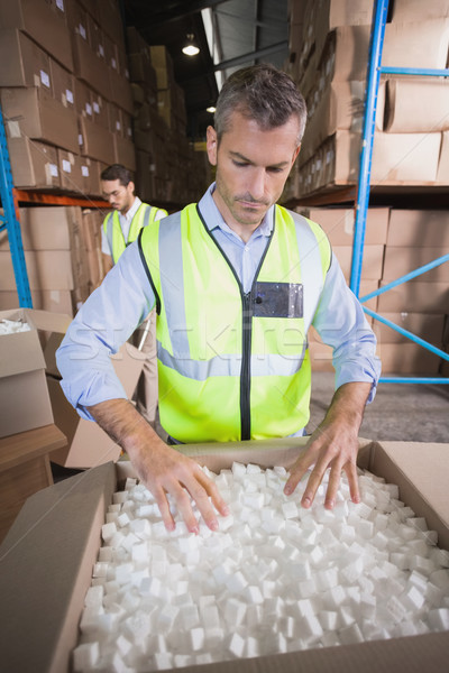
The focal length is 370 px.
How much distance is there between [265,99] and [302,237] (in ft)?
1.19

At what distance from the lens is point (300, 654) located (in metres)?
0.40

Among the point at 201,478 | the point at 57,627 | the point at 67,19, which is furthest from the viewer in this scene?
the point at 67,19

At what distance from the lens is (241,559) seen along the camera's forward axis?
0.64m

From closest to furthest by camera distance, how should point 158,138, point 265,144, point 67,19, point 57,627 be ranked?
point 57,627 < point 265,144 < point 67,19 < point 158,138

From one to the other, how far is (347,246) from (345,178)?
1.99 ft

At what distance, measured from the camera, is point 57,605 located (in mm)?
482

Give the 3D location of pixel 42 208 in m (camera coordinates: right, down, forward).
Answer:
(-1.46, -1.03, 2.96)

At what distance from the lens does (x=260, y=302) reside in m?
1.00

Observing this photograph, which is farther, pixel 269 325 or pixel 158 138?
pixel 158 138

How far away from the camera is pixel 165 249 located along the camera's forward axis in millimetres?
1013

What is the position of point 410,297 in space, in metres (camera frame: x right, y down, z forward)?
(1.65, -0.34, 3.30)

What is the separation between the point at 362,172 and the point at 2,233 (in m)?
2.66

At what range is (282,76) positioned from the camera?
93 cm

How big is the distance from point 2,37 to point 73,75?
32.6 inches

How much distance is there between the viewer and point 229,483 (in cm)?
81

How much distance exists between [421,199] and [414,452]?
3.40m

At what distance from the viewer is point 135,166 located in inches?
189

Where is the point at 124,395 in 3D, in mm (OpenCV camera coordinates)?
(-239, 140, 883)

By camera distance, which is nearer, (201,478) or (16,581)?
(16,581)

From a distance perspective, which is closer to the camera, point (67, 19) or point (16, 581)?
point (16, 581)

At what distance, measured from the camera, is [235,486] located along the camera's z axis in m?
0.79

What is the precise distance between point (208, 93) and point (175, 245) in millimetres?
11933
